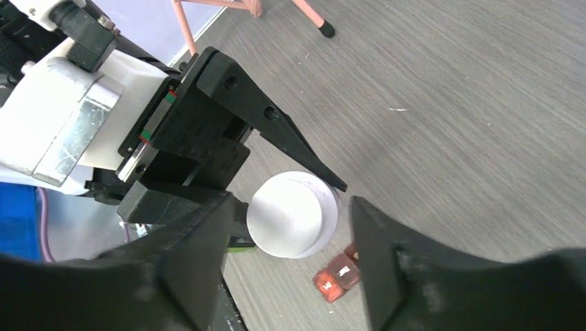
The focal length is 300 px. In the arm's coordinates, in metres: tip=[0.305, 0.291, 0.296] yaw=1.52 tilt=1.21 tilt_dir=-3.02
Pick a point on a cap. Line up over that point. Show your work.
Cap: at (293, 214)
Going straight down, the gripper lands at: (288, 199)
Error right in the picture ≈ 0.002 m
Error up in the picture ≈ -0.008 m
Picture right, in the arm's axes = (cos(yaw), sin(yaw)) = (cos(1.52), sin(1.52)) = (0.051, 0.999)
Picture up, in the arm's axes = (-sin(yaw), cos(yaw)) = (-0.999, 0.051)
Move = error right × picture right + error up × picture up = 0.002 × (0.051, 0.999) + (-0.008) × (-0.999, 0.051) = (0.008, 0.002) m
Goal = tip + move = (0.305, 0.291) + (0.008, 0.002) = (0.313, 0.293) m
Length of the move = √(0.008² + 0.002²) = 0.008 m
Lined up to begin with (within 0.02 m)? 0.008 < 0.02, so yes
